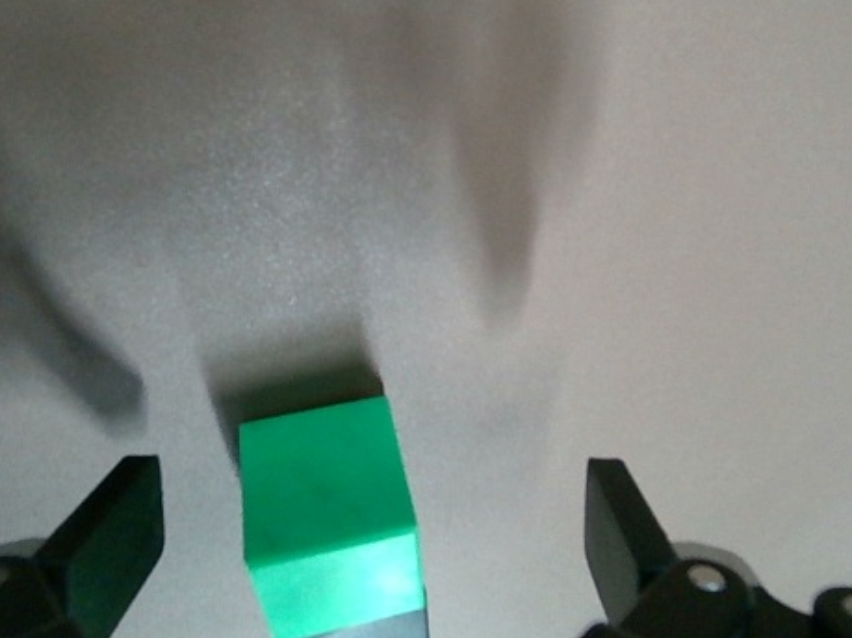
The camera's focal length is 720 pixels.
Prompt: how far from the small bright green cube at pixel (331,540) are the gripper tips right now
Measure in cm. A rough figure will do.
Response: 3

